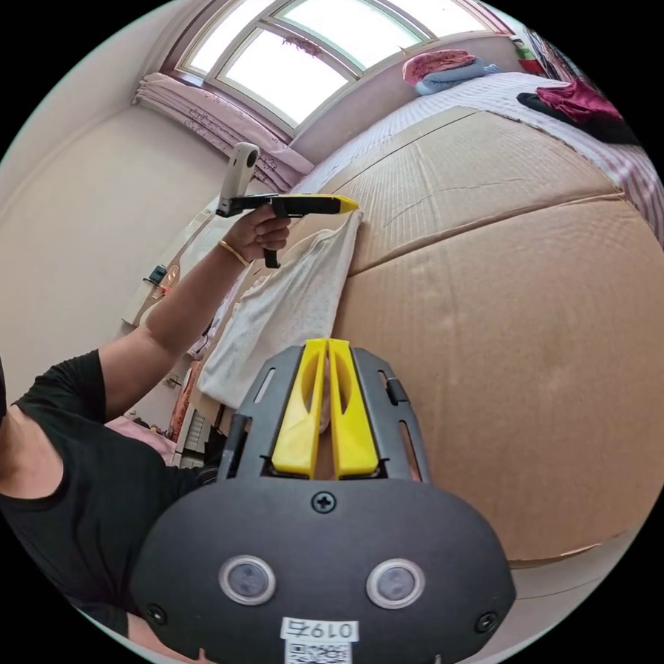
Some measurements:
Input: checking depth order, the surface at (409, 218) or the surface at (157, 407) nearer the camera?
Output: The surface at (409, 218).
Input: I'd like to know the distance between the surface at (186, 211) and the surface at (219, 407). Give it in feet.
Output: 9.1ft.
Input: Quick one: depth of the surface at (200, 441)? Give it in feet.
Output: 4.3ft.
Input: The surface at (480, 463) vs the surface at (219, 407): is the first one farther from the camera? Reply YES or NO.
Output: NO.
